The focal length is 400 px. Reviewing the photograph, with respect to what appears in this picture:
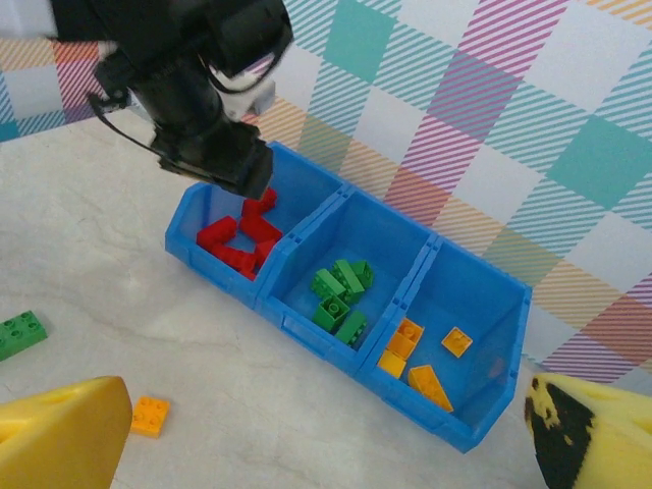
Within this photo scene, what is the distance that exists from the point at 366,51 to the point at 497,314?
42.5 cm

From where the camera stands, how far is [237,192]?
0.387 meters

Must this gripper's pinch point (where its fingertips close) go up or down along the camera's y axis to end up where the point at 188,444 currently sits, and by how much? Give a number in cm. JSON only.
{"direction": "down", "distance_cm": 16.9}

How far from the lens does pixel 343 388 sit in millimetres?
503

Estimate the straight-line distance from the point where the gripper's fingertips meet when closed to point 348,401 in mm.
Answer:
430

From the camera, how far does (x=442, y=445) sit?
485 millimetres

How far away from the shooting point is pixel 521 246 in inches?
22.48

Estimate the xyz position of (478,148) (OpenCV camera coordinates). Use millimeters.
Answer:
(212, -132, 537)

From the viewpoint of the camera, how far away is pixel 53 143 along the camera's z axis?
2.214 feet

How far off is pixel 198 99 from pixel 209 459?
0.346 m

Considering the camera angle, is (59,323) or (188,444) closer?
(188,444)

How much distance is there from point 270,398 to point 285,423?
3.3cm

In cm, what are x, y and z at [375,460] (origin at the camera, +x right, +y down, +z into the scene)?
(6.1, 24.3, 45.0)

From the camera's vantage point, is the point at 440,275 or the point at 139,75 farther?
the point at 440,275

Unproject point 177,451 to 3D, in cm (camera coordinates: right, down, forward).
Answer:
(-14.5, 20.8, 40.2)

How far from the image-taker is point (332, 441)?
452 mm

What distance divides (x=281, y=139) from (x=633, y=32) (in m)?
0.487

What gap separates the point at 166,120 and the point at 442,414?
1.352 feet

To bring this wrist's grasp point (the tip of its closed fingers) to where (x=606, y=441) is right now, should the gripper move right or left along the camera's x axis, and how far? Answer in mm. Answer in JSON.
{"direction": "right", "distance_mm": 48}

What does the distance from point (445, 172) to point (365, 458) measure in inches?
15.42

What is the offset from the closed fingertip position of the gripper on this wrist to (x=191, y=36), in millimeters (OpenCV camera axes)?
(-91, -179, 179)

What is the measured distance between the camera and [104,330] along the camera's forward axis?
46.9 centimetres

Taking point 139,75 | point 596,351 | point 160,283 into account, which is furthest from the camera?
point 596,351

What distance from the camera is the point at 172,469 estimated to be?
1.278 ft

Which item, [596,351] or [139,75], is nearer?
[139,75]

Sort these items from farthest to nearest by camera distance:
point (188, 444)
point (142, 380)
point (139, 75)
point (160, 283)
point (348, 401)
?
point (160, 283)
point (348, 401)
point (142, 380)
point (188, 444)
point (139, 75)

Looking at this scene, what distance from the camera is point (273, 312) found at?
1.641ft
